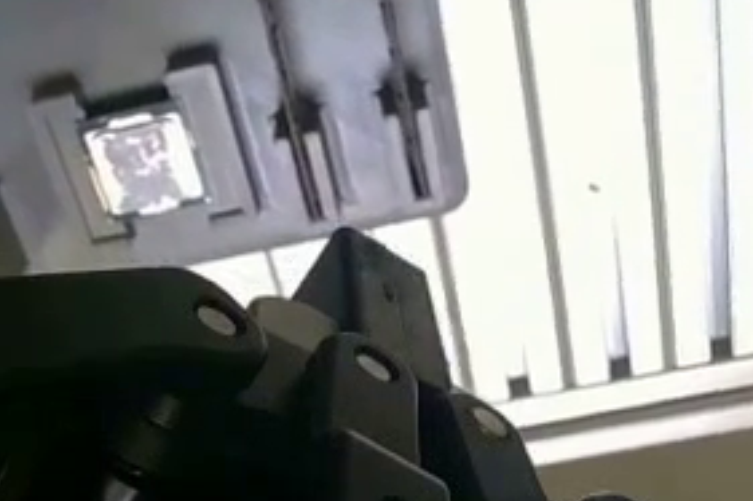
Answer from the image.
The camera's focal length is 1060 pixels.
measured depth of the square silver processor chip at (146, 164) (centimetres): 35
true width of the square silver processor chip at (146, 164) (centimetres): 3
